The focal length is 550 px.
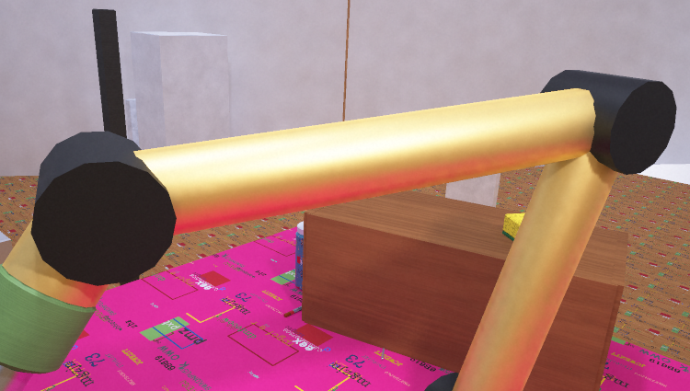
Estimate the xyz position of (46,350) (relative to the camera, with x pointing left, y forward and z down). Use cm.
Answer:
(20.7, 37.8, 10.7)

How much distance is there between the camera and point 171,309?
1.083 metres

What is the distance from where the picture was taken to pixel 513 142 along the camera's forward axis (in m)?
0.487

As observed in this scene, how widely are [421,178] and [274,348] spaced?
613 millimetres

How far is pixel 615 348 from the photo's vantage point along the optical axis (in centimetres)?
102.0

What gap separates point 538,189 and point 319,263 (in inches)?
20.42

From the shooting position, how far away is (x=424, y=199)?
3.603 ft

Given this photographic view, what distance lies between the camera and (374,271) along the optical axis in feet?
3.123

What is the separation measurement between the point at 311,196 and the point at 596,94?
0.297 m

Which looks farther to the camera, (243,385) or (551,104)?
(243,385)

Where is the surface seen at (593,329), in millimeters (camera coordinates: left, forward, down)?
(-367, 798, 198)

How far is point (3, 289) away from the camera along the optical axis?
0.369 meters

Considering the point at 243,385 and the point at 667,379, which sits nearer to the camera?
the point at 243,385

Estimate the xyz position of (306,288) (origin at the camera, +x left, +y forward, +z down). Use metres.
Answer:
(0.073, 1.034, 0.177)

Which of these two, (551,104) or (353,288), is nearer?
(551,104)

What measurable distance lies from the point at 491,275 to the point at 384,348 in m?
0.255

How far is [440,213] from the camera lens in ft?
3.344

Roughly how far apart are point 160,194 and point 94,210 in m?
0.043

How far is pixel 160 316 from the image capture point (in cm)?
105.6

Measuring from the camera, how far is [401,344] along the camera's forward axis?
38.01 inches

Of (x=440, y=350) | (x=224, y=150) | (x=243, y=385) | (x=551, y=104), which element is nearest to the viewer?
(x=224, y=150)

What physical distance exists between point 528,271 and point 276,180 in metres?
0.292

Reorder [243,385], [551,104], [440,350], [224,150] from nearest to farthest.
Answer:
[224,150] → [551,104] → [243,385] → [440,350]
